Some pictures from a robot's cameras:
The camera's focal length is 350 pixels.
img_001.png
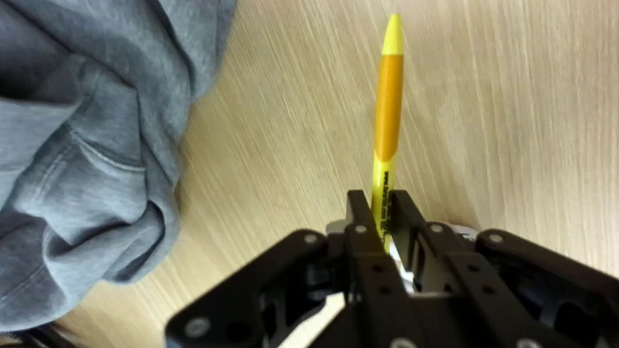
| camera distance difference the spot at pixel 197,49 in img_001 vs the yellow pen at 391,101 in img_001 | 5.7 centimetres |
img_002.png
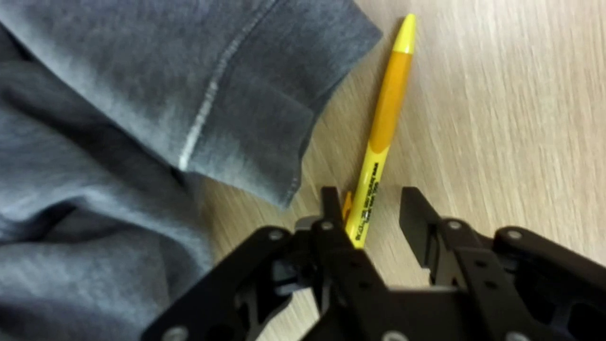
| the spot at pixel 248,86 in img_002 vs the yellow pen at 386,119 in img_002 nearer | The spot at pixel 248,86 in img_002 |
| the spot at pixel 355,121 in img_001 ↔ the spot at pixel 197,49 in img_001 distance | 11.7 centimetres |
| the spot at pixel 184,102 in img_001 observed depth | 22.2 centimetres |
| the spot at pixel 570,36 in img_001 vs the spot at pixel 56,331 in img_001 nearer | The spot at pixel 570,36 in img_001 |
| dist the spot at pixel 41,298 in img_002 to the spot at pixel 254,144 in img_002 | 8.6 centimetres |
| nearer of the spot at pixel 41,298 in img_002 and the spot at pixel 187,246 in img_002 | The spot at pixel 41,298 in img_002 |
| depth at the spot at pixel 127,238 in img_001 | 23.2 centimetres |
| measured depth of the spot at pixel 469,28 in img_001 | 23.3 centimetres |
